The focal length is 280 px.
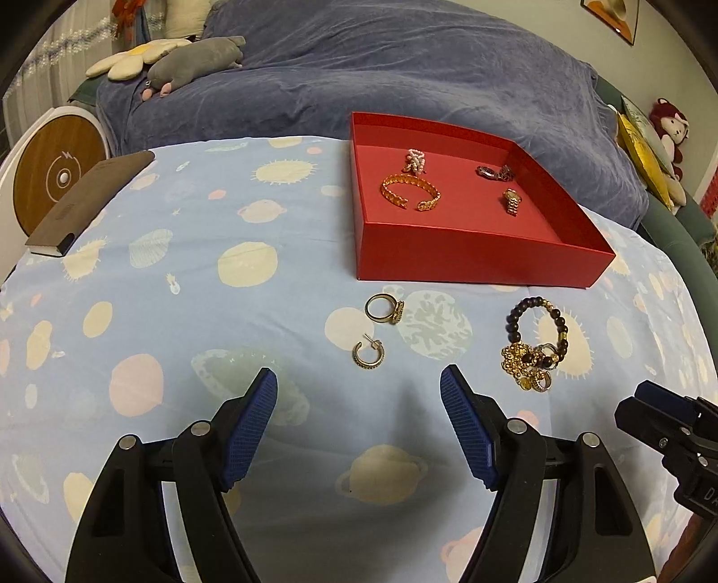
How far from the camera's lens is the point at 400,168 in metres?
0.295

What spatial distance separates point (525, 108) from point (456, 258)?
3.528ft

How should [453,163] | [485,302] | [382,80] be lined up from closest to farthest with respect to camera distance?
1. [485,302]
2. [453,163]
3. [382,80]

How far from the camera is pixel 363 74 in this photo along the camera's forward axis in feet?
2.253

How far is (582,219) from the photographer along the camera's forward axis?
0.214 meters

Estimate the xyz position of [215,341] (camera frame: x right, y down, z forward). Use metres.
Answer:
(-0.087, 0.024, 0.149)

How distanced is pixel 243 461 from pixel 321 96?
81.6 cm

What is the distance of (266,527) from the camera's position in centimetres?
9.4

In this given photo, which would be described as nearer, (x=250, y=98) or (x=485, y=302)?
(x=485, y=302)

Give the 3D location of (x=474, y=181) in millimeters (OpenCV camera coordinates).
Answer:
(141, -150, 303)

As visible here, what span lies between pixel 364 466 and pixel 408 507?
32 millimetres

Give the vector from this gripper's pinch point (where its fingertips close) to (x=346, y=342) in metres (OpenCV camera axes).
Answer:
(-0.008, -0.011, 0.030)

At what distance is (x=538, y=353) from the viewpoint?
0.162m

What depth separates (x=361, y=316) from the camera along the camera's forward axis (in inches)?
6.79

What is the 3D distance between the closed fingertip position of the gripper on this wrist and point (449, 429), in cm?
6.0

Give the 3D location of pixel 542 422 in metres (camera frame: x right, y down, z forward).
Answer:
(0.117, 0.078, 0.139)

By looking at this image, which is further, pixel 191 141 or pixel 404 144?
pixel 191 141

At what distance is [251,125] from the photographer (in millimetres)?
646

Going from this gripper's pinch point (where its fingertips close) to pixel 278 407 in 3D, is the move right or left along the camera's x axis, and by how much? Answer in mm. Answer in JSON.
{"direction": "left", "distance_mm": 42}

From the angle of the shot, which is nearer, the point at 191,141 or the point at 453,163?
the point at 453,163

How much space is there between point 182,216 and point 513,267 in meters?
0.288

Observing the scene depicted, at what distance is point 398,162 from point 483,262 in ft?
0.636

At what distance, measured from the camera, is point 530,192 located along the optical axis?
299 mm

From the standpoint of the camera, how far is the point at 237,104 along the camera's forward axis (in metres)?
0.602

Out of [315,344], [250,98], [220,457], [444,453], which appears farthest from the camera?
[250,98]

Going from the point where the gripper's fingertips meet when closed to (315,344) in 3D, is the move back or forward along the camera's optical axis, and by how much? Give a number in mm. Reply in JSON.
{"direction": "forward", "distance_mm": 27}

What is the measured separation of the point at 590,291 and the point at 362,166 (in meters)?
0.286
